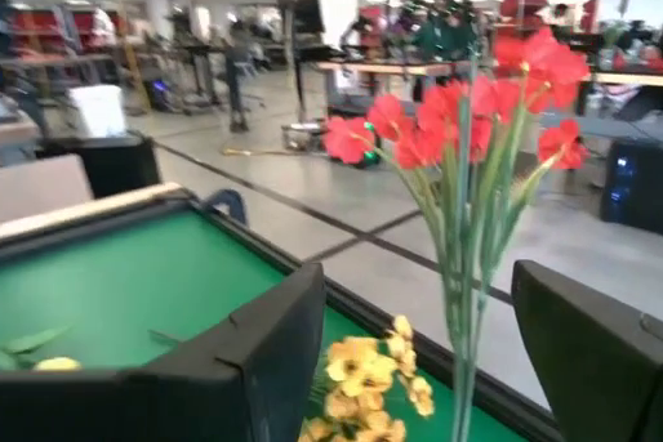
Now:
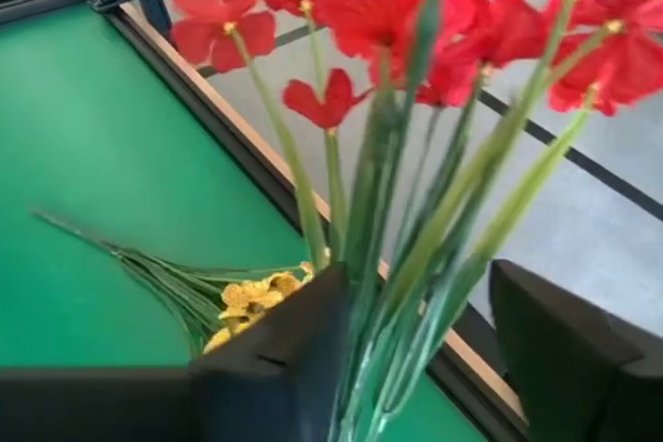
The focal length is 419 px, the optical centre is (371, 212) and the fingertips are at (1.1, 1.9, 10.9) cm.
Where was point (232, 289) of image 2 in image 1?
[335, 347]
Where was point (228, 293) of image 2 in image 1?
[332, 351]
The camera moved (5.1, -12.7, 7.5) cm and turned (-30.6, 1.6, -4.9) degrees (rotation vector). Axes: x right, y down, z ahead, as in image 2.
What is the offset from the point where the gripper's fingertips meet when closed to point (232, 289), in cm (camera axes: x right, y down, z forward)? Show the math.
Match in image 1: (335, 347)
Lens distortion: small
Without the rotation = (335, 347) rotated by (30.6, -1.6, 4.9) degrees = (322, 114)
Parallax in y = 114 − 289 = -175 px
Pixels from centre = 114 − 212 = -98 px
Depth = (focal length × move down − pixels from centre × move ahead) ÷ parallax = (419 × (-12.7) − (-98) × 7.5) ÷ (-175) = (-5321.3 − (-735)) ÷ (-175) = -4586.3 ÷ (-175) = 26.2 cm
Right of the camera = (x − centre x) × depth ÷ focal length = (232 − 371) × 26.2 ÷ 419 = -8.7 cm
Down from the camera = (y − centre y) × depth ÷ focal length = (289 − 212) × 26.2 ÷ 419 = 4.8 cm
Offset = (right, down, depth) − fingertips = (-8.7, 4.8, 26.2) − (1.1, 1.9, 10.9) = (-9.8, 2.9, 15.3) cm
Between the fingers? no
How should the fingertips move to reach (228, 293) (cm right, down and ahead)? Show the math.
Match in image 1: (332, 351)
Lens distortion: small
Without the rotation = (332, 351) rotated by (30.6, -1.6, 4.9) degrees = (319, 117)
Parallax in y = 117 − 293 = -176 px
Pixels from centre = 117 − 212 = -95 px
Depth = (focal length × move down − pixels from centre × move ahead) ÷ parallax = (419 × (-12.7) − (-95) × 7.5) ÷ (-176) = (-5321.3 − (-712.5)) ÷ (-176) = -4608.8 ÷ (-176) = 26.2 cm
Right of the camera = (x − centre x) × depth ÷ focal length = (228 − 371) × 26.2 ÷ 419 = -8.9 cm
Down from the camera = (y − centre y) × depth ÷ focal length = (293 − 212) × 26.2 ÷ 419 = 5.1 cm
Offset = (right, down, depth) − fingertips = (-8.9, 5.1, 26.2) − (1.1, 1.9, 10.9) = (-10.0, 3.2, 15.3) cm
Between the fingers? no
